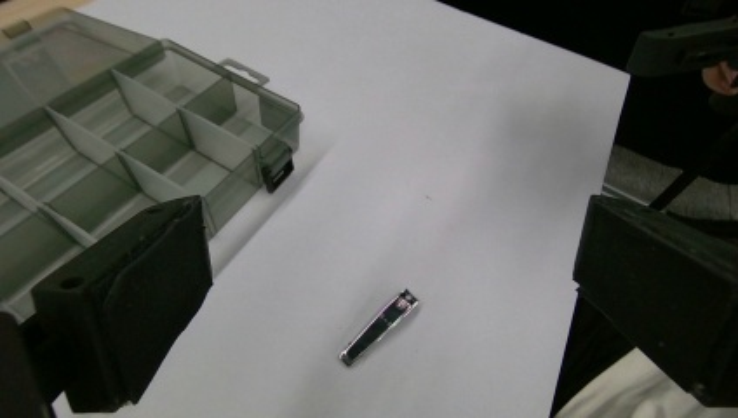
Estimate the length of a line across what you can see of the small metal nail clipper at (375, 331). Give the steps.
Real span ≈ 5.7 cm
Opposite edges: (344, 363), (413, 294)
Span in pixels = √((413 − 344)² + (363 − 294)²) = 98 px
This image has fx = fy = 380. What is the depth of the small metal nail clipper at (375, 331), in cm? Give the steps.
Distance = focal length × real span / span in pixels = 380 × 5.7 / 98 = 22.1 cm
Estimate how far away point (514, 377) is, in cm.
22.1
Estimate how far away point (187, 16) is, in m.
0.375
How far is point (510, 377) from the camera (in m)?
0.221
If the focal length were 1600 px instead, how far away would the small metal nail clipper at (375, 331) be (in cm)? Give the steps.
Distance = focal length × real span / span in pixels = 1600 × 5.7 / 98 = 93.1 cm
